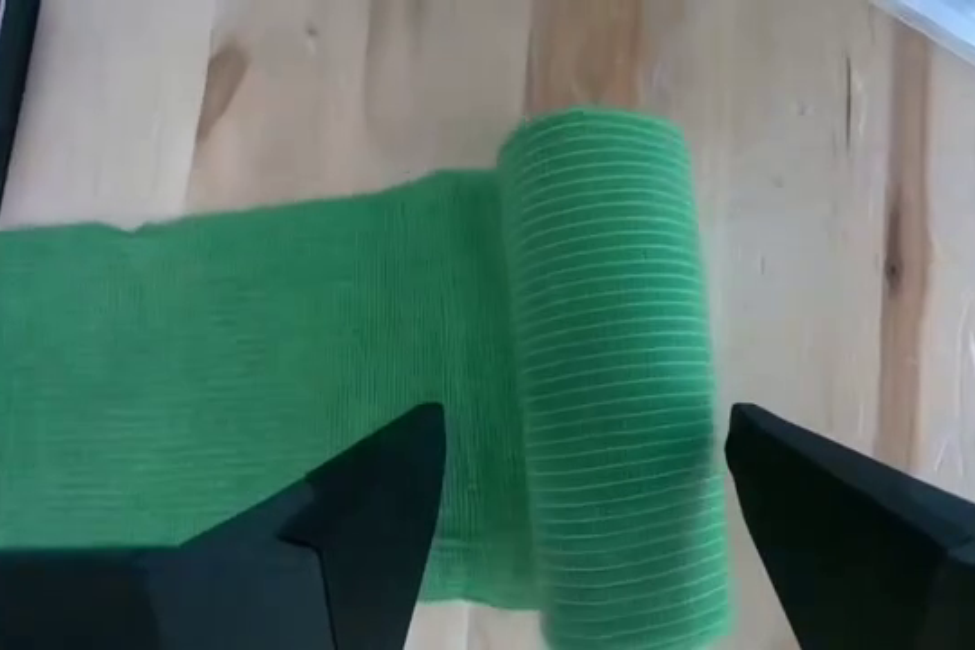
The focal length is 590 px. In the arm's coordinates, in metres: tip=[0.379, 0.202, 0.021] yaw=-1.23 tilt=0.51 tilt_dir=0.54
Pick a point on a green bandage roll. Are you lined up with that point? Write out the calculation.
Green bandage roll: at (614, 343)
Spot straight below the gripper: (591, 426)
Gap right in the image ≈ 0.004 m
Gap up in the image ≈ 0.014 m
Image right, in the arm's axes = (cos(yaw), sin(yaw)) = (cos(-1.23), sin(-1.23)) = (0.334, -0.942)
Image up, in the arm's axes = (-sin(yaw), cos(yaw)) = (0.942, 0.334)
Move = gap right × image right + gap up × image up = 0.004 × (0.334, -0.942) + 0.014 × (0.942, 0.334) = (0.015, 0.001) m
New position = tip + move = (0.379, 0.202) + (0.015, 0.001) = (0.394, 0.203) m
Length of the move = √(0.015² + 0.001²) = 0.015 m
Lined up (within 0.02 m)? 0.015 < 0.02, so yes
